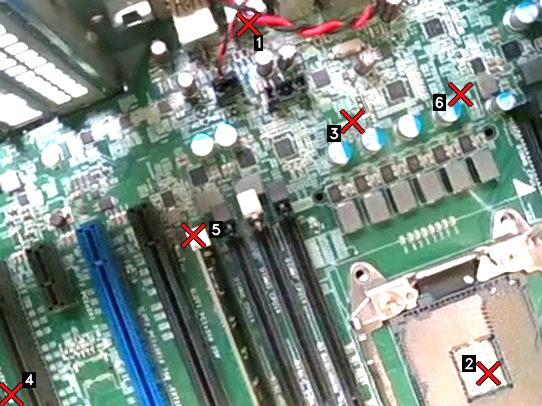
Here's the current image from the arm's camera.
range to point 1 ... 20.7 cm
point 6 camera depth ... 21.5 cm
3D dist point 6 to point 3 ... 4.1 cm
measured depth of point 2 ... 21.1 cm
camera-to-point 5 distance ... 19.1 cm
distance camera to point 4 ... 20.7 cm
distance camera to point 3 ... 21.4 cm
